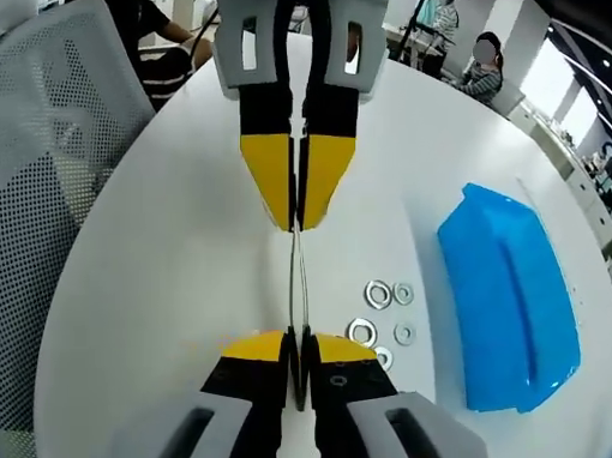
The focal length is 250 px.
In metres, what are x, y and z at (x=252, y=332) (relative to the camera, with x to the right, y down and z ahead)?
(-0.028, 0.054, 0.122)

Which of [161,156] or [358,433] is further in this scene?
[161,156]

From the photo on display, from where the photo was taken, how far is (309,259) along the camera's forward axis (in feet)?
0.513

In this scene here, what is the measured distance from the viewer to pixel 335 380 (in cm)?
7.0

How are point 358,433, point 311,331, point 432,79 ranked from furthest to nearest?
point 432,79 → point 311,331 → point 358,433

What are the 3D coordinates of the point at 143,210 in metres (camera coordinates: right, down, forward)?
(-0.110, -0.012, 0.146)

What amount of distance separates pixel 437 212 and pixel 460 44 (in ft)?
14.527

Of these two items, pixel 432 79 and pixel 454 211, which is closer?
pixel 454 211

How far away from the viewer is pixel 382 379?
2.69 inches

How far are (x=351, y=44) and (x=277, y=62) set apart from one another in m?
0.035

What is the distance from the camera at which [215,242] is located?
14.7cm

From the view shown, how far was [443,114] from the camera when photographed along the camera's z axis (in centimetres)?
39.8

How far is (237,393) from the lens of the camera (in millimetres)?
60

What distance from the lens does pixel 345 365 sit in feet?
0.258

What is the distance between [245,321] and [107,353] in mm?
82

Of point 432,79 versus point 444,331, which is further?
point 432,79

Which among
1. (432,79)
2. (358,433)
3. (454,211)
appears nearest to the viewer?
(358,433)

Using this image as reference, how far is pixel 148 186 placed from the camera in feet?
0.518

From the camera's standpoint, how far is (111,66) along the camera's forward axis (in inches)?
5.67

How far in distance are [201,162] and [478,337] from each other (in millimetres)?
240

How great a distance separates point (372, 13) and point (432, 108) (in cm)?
40.4

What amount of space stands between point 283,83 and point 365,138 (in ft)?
0.611

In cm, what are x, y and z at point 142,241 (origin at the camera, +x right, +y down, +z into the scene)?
(-10.1, 0.9, 13.4)
